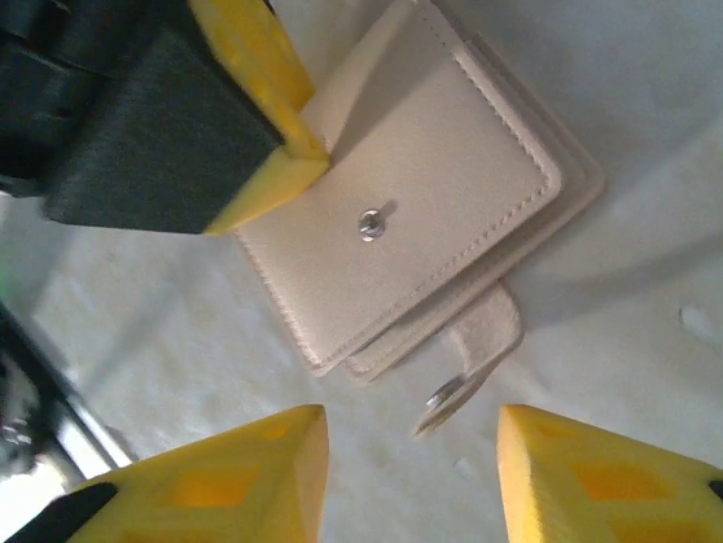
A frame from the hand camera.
how far is the wallet at (456, 174) in front of gripper along the direction its pointing
(in millimeters) Leave out the unit. -> 61
In the wrist camera image, what side-to-side and up-down translation aligns the tool tip with the wallet at (456, 174), in millimeters? Leave out the unit. Use signs: + is right and down. -> (+12, -28)
